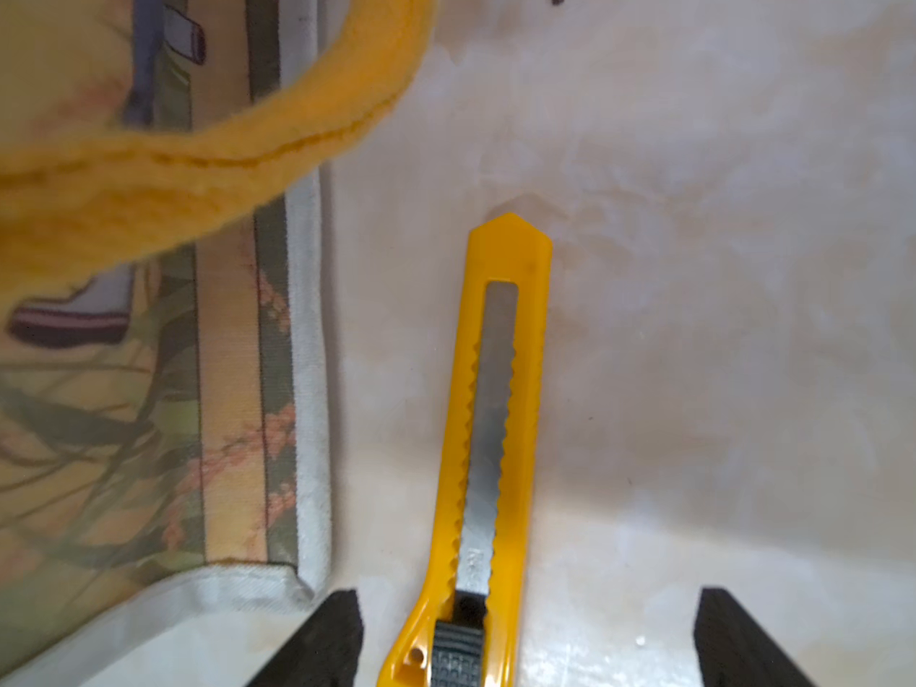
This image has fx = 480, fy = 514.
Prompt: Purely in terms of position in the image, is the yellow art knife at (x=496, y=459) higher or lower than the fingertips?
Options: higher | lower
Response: higher

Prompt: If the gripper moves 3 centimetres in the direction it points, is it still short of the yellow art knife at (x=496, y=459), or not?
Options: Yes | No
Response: Yes

